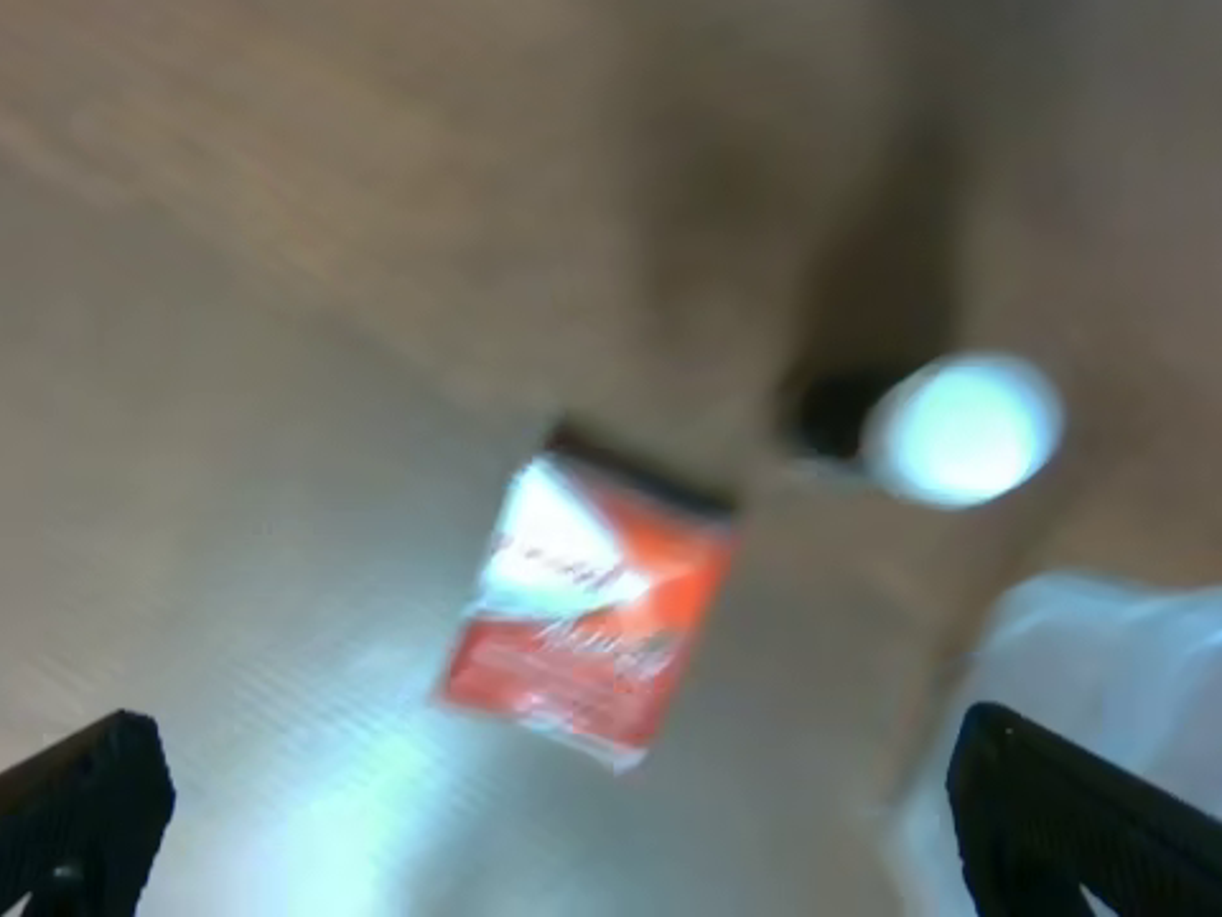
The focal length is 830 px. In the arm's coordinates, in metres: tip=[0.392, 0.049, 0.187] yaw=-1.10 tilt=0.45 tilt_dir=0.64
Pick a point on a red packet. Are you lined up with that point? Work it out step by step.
Red packet: at (609, 559)
Spot straight below the gripper: (575, 563)
Offset right in the image ≈ 0.011 m
Offset up in the image ≈ 0.001 m
Image right, in the arm's axes = (cos(yaw), sin(yaw)) = (cos(-1.10), sin(-1.10)) = (0.454, -0.891)
Image up, in the arm's axes = (-sin(yaw), cos(yaw)) = (0.891, 0.454)
Move = offset right × image right + offset up × image up = 0.011 × (0.454, -0.891) + 0.001 × (0.891, 0.454) = (0.006, -0.009) m
New position = tip + move = (0.392, 0.049) + (0.006, -0.009) = (0.398, 0.040) m
Distance to move = √(0.006² + (-0.009)²) = 0.011 m
Lined up (within 0.02 m)? 0.011 < 0.02, so yes
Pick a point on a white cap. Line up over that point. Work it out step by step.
White cap: at (966, 424)
Spot straight below the gripper: (575, 563)
Offset right in the image ≈ 0.083 m
Offset up in the image ≈ 0.041 m
Image right, in the arm's axes = (cos(yaw), sin(yaw)) = (cos(-1.10), sin(-1.10)) = (0.454, -0.891)
Image up, in the arm's axes = (-sin(yaw), cos(yaw)) = (0.891, 0.454)
Move = offset right × image right + offset up × image up = 0.083 × (0.454, -0.891) + 0.041 × (0.891, 0.454) = (0.074, -0.055) m
New position = tip + move = (0.392, 0.049) + (0.074, -0.055) = (0.466, -0.006) m
Distance to move = √(0.074² + (-0.055)²) = 0.092 m
Already lined up (within 0.02 m)? 0.092 ≥ 0.02, so no
